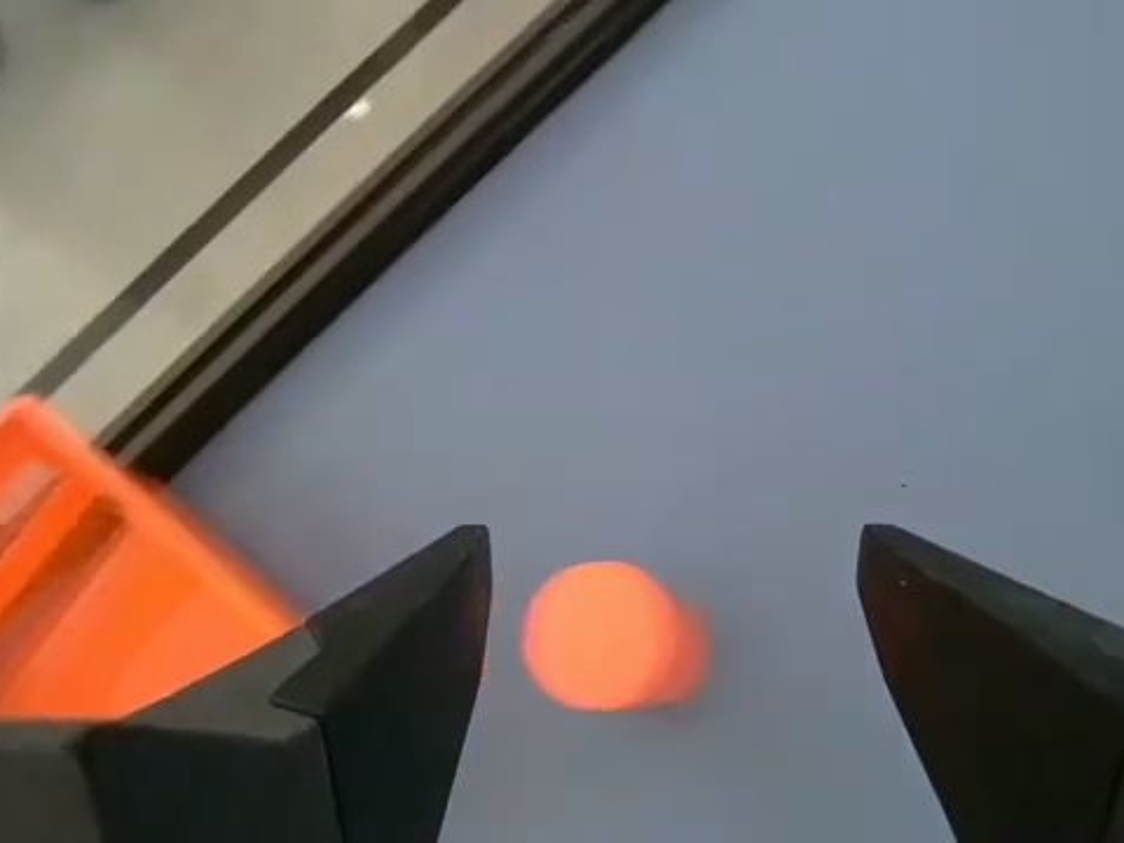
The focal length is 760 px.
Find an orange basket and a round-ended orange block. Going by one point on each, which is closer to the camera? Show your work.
Orange basket: pixel (52, 600), depth ~ 24.5 cm
Round-ended orange block: pixel (614, 635), depth ~ 15.2 cm
Depths: 15.2 < 24.5
Answer: round-ended orange block
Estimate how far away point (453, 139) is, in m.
0.256
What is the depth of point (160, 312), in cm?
143.8
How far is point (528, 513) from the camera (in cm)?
22.6
